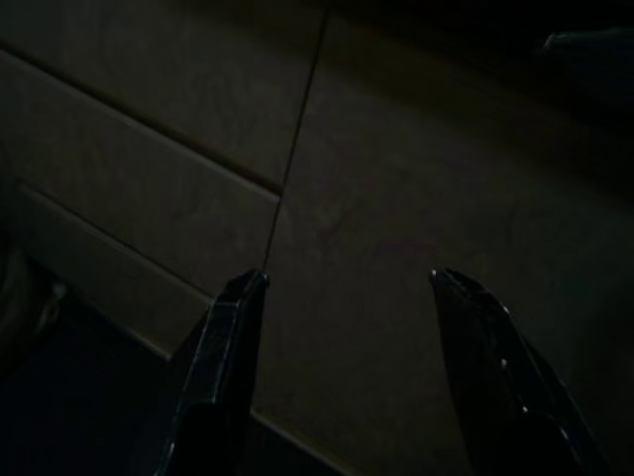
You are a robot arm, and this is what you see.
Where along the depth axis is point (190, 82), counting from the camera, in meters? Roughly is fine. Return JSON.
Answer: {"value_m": 0.41}
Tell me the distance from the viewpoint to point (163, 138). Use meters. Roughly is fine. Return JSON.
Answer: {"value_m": 0.47}
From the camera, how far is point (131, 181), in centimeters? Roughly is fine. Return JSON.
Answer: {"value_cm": 54}
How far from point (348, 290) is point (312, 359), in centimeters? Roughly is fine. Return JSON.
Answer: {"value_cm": 16}
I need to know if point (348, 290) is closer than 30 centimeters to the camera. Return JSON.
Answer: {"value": false}
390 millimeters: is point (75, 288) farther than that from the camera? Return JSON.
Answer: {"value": true}
